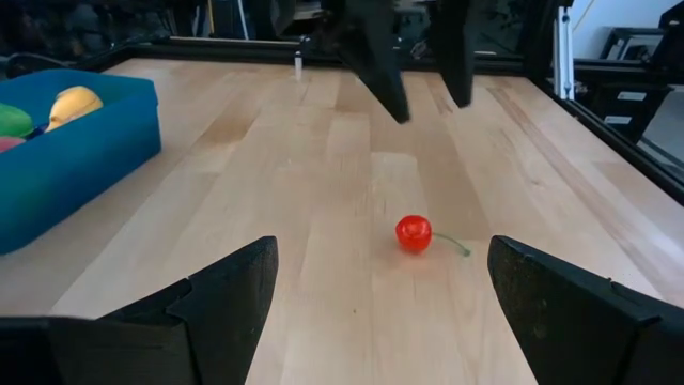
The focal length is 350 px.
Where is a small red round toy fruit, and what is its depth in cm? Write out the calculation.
Location: (414, 229)
Endpoints: (414, 215), (414, 251)
Size in pixels = 251 - 215 = 36 px
Real size ≈ 2.5 cm
Distance from the camera = focal length · real size / size in pixels = 350 · 2.5 / 36 = 24.3 cm
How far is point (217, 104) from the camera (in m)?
0.460
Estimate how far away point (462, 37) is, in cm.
24.9
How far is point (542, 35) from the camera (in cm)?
56.6
